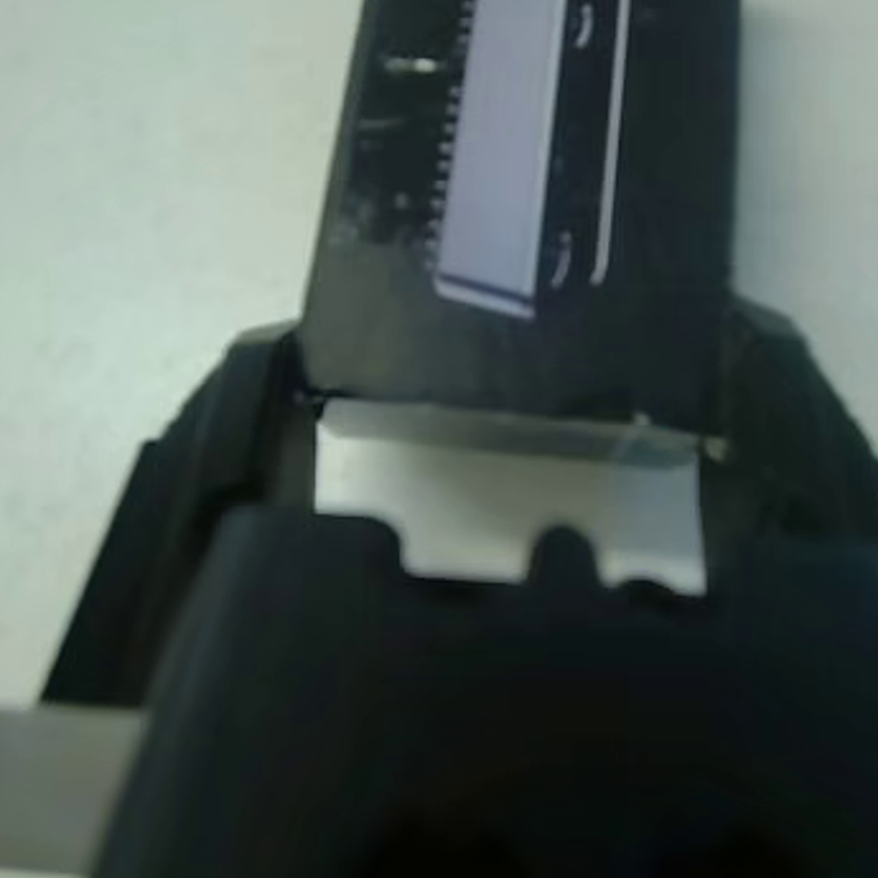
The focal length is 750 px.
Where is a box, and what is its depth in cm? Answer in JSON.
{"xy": [522, 268], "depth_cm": 9.6}
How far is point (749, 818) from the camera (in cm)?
4.2
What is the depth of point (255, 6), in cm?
16.9
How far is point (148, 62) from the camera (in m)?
0.166
